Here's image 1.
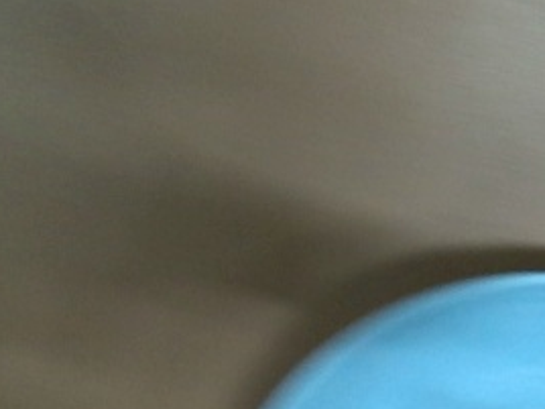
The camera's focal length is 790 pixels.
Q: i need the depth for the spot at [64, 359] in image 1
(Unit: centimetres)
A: 26.8 centimeters
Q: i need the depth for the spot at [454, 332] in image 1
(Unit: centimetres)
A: 24.0 centimeters
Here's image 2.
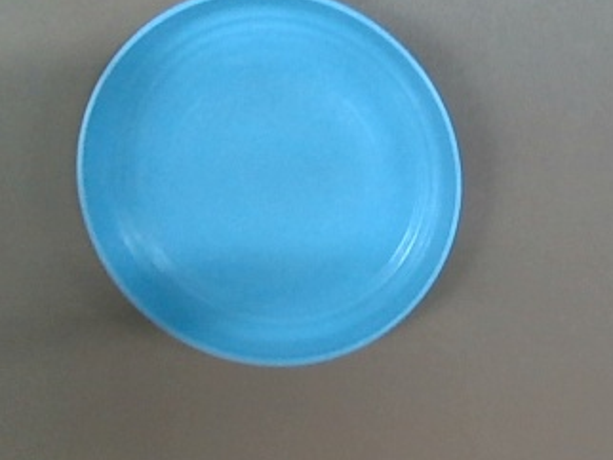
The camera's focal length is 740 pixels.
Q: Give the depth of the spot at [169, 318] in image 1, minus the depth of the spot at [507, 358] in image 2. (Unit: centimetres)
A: -16.7 centimeters
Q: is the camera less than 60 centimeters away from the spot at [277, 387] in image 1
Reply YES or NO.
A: YES
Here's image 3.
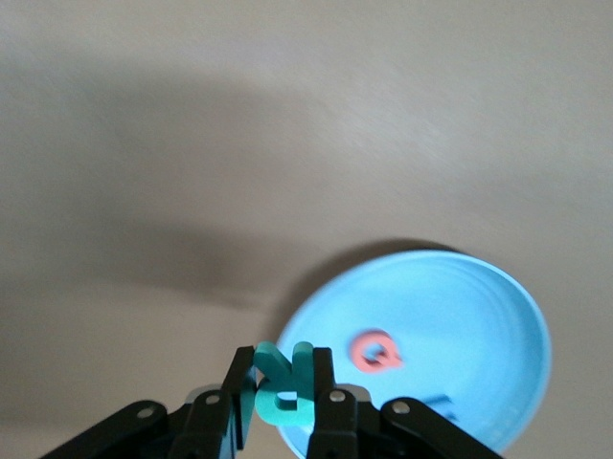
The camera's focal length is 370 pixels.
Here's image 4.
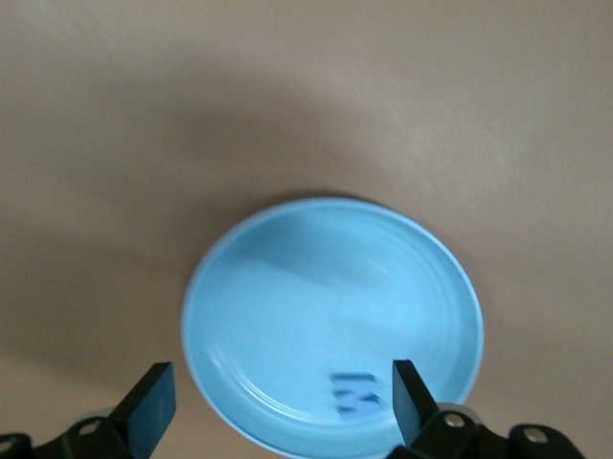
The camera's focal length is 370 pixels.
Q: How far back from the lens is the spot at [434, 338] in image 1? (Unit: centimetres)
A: 24.0 centimeters
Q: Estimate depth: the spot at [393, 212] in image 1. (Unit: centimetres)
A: 24.3 centimeters
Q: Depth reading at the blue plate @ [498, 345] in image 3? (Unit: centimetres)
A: 27.4 centimeters
